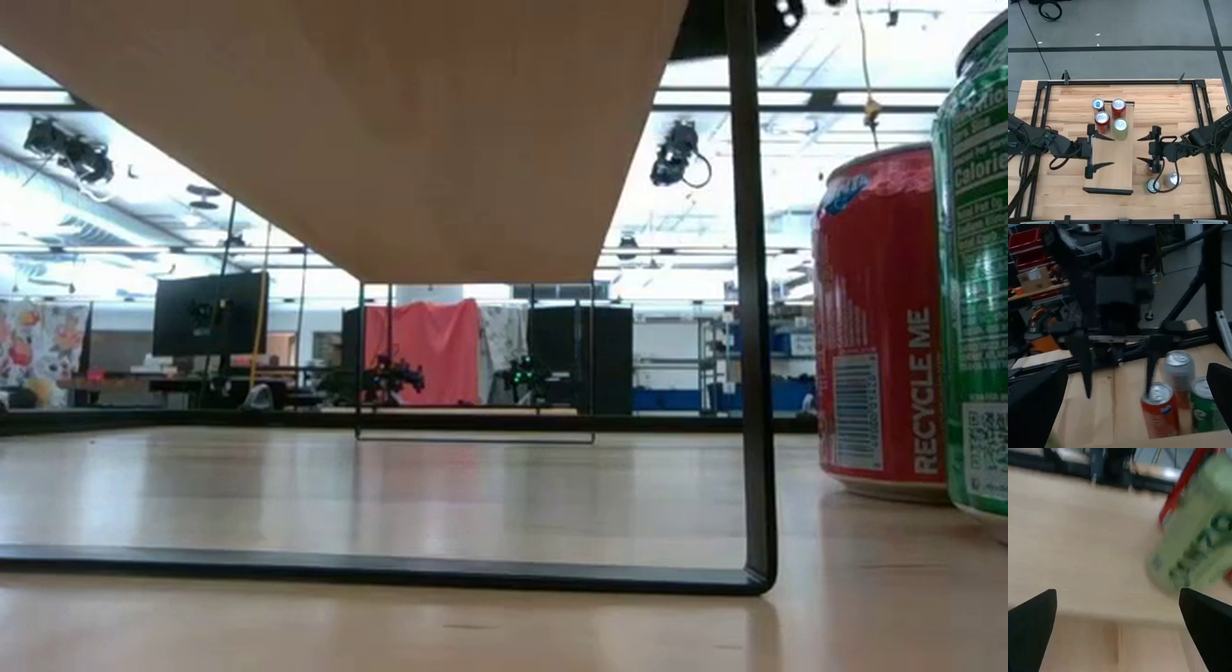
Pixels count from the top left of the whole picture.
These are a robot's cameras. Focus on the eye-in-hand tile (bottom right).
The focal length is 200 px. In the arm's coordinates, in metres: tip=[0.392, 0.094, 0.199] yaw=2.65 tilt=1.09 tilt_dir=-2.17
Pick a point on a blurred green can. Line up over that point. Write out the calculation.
Blurred green can: pixel (1203, 535)
Going straight down, the gripper lands at: (1097, 640)
Error right in the picture ~ 0.061 m
Error up in the picture ~ 0.051 m
Picture right, in the arm's axes = (cos(yaw), sin(yaw)) = (cos(2.65), sin(2.65)) = (-0.882, 0.472)
Picture up, in the arm's axes = (-sin(yaw), cos(yaw)) = (-0.472, -0.882)
Move = error right * picture right + error up * picture up = 0.061 * (-0.882, 0.472) + 0.051 * (-0.472, -0.882) = (-0.078, -0.016) m
New position = tip + move = (0.392, 0.094) + (-0.078, -0.016) = (0.314, 0.078) m
Length of the move = sqrt((-0.078)**2 + (-0.016)**2) = 0.080 m
Lined up to begin with (within 0.02 m)? 0.080 >= 0.02, so no
